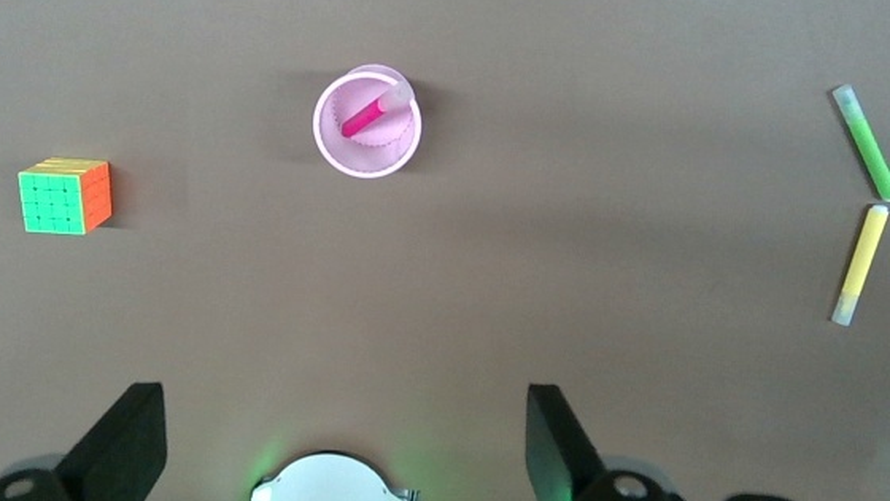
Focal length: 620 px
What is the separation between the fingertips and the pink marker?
373 mm in a straight line.
